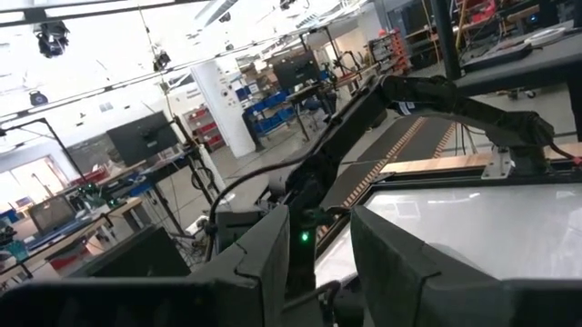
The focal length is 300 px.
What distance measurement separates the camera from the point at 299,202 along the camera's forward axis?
0.36 m

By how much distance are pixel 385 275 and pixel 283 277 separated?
0.03 meters

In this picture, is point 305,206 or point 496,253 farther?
point 496,253

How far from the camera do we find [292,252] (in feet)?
1.19

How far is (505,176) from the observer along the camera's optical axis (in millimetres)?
698

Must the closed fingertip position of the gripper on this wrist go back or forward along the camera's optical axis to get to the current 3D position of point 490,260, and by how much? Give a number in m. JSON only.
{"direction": "forward", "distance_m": 0.432}

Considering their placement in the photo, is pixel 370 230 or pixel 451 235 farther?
pixel 451 235

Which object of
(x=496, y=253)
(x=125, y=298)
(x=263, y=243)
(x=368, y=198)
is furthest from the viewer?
(x=368, y=198)

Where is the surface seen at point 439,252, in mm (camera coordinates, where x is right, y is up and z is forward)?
(35, -20, 69)

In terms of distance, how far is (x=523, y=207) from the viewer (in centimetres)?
62.9

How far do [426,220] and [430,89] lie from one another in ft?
1.33

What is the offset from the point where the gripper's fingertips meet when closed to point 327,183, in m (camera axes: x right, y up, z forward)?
(0.033, -0.003, 0.269)

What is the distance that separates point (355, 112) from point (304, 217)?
0.16m

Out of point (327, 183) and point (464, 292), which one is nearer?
point (464, 292)

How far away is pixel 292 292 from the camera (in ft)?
1.21

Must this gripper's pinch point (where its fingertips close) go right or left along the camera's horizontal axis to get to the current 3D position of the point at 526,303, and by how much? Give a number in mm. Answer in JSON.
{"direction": "right", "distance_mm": 18}

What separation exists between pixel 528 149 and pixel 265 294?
73.7cm

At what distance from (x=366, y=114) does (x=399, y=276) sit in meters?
0.36

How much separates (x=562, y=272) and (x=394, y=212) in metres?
0.39

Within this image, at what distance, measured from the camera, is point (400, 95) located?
42.3 cm

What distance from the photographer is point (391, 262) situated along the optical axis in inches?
2.78

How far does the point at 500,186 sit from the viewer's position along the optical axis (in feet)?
2.37

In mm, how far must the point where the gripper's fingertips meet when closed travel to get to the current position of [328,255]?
661

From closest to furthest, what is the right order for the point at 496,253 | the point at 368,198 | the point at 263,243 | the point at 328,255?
the point at 263,243
the point at 496,253
the point at 328,255
the point at 368,198

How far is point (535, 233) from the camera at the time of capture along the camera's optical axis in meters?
0.55

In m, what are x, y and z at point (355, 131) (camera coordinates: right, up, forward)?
(0.083, 0.049, 0.401)

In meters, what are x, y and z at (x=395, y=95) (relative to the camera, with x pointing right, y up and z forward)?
(0.145, 0.102, 0.420)
